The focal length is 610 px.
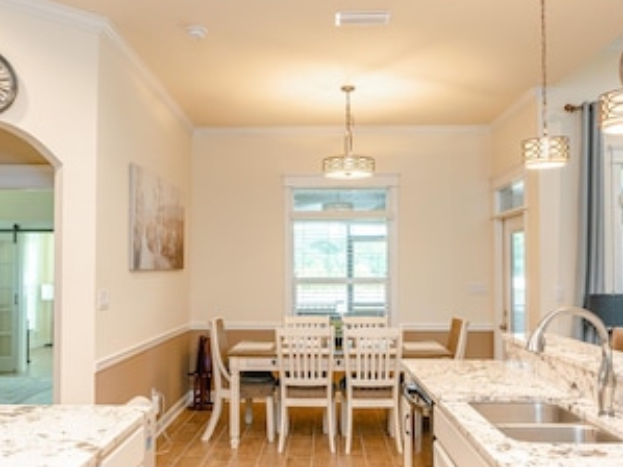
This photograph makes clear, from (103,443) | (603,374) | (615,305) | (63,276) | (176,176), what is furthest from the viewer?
(176,176)

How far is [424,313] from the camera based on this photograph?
6.70 m

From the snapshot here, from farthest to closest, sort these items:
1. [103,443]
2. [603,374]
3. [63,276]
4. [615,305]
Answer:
[615,305] > [63,276] > [603,374] > [103,443]

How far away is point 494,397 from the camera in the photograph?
2493mm

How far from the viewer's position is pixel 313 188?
691 centimetres

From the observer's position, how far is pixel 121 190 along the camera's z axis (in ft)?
14.2

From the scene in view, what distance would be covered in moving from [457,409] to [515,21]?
2921 millimetres

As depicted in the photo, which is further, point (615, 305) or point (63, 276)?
point (615, 305)

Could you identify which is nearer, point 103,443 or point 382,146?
point 103,443

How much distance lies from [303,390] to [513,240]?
9.23ft

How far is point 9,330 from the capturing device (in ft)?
28.7

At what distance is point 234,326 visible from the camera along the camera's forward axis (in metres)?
6.75

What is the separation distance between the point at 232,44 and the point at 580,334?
3621 millimetres

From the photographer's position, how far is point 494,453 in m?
1.64

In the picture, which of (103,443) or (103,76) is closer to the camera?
(103,443)

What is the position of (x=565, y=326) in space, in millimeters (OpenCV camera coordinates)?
(2200, 826, 5293)

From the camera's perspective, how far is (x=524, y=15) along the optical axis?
4.12 m

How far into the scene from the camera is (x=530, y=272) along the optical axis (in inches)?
218

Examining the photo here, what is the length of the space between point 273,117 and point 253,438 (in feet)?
10.7

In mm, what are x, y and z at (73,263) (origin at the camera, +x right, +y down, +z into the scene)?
(-1439, 196, 3658)

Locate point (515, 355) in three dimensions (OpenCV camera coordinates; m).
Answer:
(1.24, 0.75, 3.67)

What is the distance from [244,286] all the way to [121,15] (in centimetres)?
348

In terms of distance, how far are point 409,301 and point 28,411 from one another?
5.06 meters
